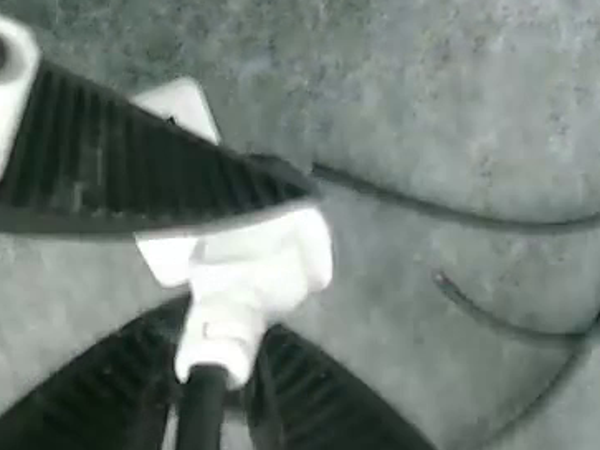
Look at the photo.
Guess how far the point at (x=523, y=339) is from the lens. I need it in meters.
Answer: Approximately 0.240 meters.
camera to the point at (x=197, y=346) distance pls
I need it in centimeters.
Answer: Approximately 11.0 centimeters.
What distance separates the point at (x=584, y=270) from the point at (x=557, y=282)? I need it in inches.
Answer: Approximately 0.4 inches.
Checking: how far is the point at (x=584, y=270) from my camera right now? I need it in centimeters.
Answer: Approximately 23.6 centimeters.
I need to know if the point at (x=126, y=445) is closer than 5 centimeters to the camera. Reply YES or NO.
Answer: NO.
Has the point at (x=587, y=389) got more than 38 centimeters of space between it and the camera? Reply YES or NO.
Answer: NO.
